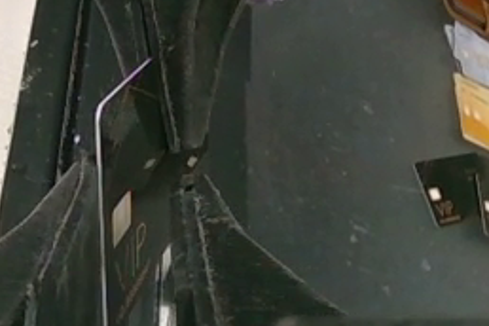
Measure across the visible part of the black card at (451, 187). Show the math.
Physical span ≈ 5.5 cm
Endpoints: (446, 157), (457, 222)
Apparent span = √((457 - 446)² + (222 - 157)²) = 66 px
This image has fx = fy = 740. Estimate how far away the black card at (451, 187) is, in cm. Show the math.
Distance = focal length · physical span / apparent span = 740 · 5.5 / 66 = 61.7 cm
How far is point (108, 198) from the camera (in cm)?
13.8
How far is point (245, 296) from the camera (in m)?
0.083
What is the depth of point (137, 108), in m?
0.169
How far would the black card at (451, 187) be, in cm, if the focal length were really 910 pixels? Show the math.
Distance = focal length · physical span / apparent span = 910 · 5.5 / 66 = 75.8 cm
